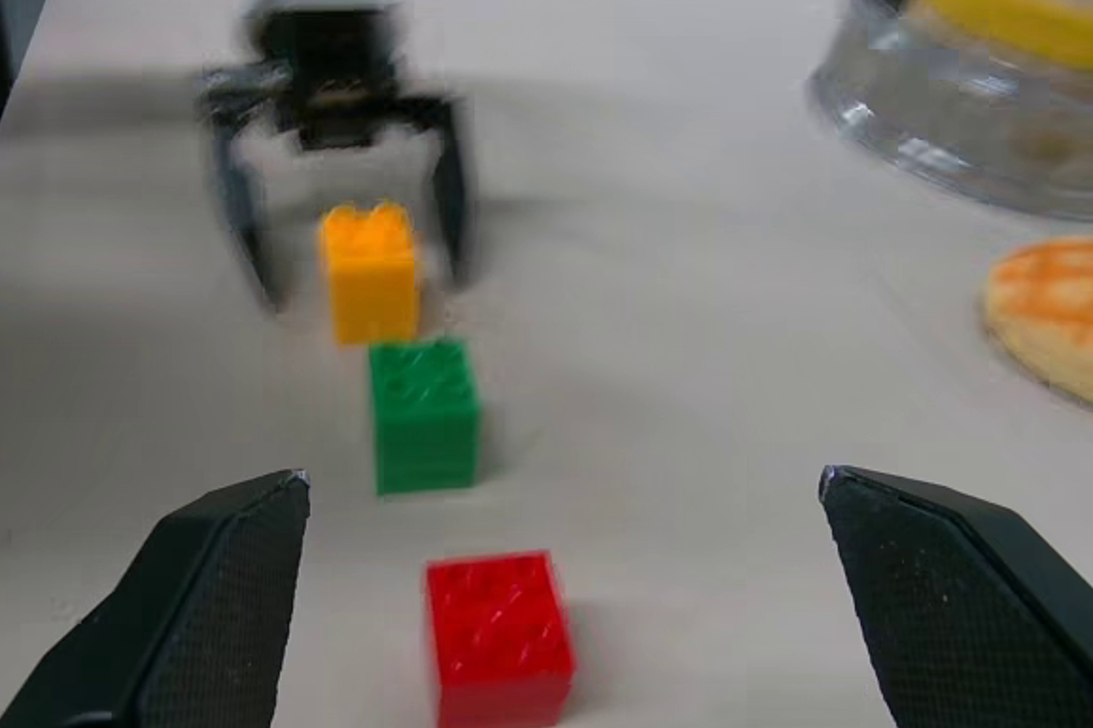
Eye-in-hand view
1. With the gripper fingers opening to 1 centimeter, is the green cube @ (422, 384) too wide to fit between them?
Yes
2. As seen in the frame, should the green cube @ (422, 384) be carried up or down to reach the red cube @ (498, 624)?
down
